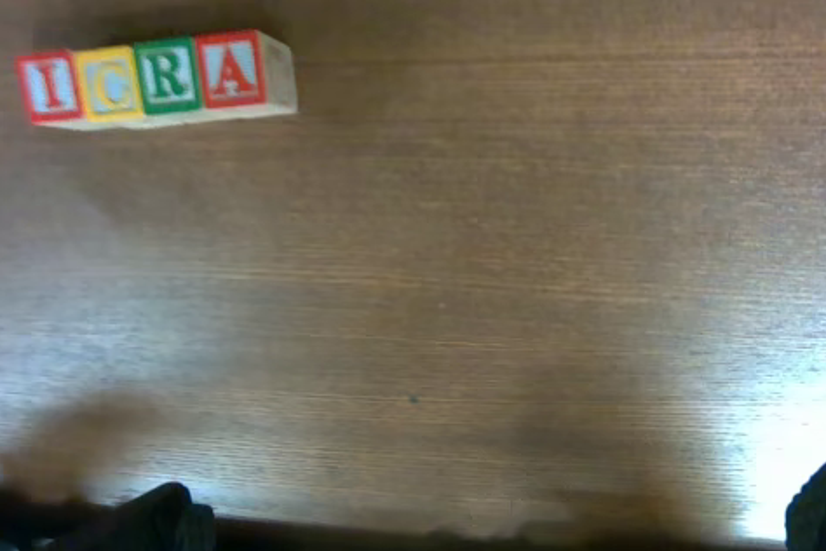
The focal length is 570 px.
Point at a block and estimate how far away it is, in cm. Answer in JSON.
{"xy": [112, 103], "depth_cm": 25.9}
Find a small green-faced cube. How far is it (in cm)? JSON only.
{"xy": [166, 58], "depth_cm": 24.9}
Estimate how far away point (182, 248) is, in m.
0.30
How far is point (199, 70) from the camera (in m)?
0.25
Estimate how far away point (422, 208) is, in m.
0.28
